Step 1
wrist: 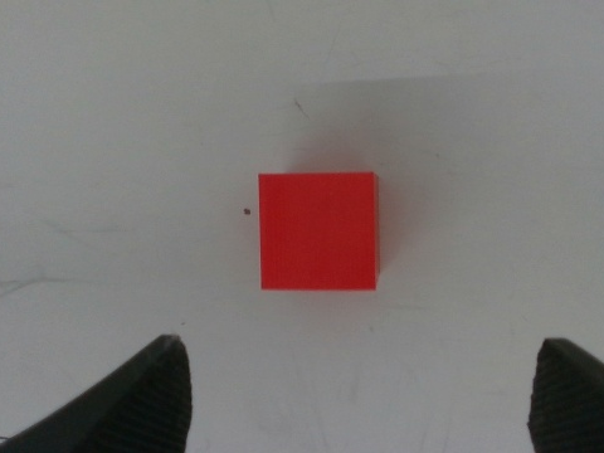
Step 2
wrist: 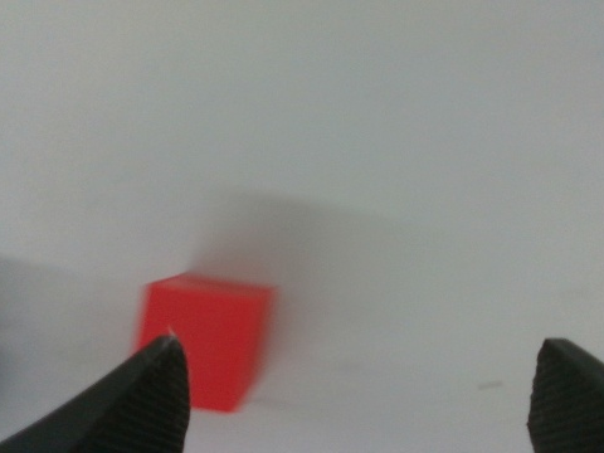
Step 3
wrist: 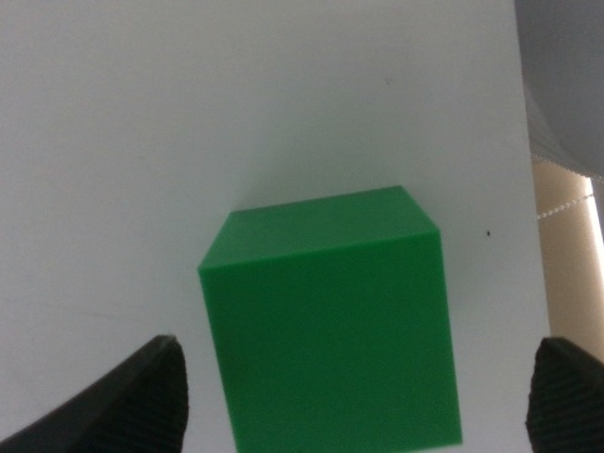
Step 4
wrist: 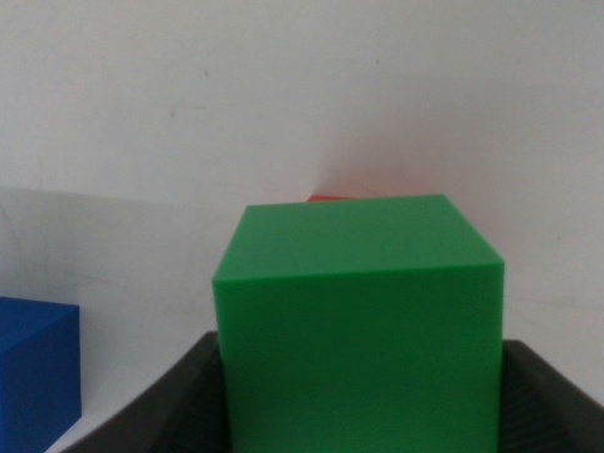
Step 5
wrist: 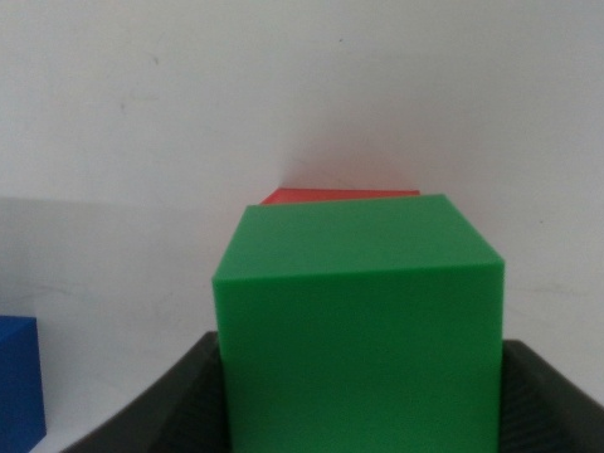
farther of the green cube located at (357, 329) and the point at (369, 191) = The point at (369, 191)
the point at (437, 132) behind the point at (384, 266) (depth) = 93 millimetres
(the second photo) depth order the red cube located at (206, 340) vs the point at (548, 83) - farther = The point at (548, 83)
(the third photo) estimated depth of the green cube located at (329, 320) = 118 millimetres
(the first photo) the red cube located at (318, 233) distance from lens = 243 millimetres
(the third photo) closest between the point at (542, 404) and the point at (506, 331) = The point at (542, 404)
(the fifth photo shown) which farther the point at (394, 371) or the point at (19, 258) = The point at (19, 258)
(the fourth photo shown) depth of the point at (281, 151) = 213 millimetres
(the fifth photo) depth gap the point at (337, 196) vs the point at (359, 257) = 93 millimetres
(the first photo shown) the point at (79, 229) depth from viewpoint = 313 millimetres
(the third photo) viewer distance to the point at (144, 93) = 159 millimetres
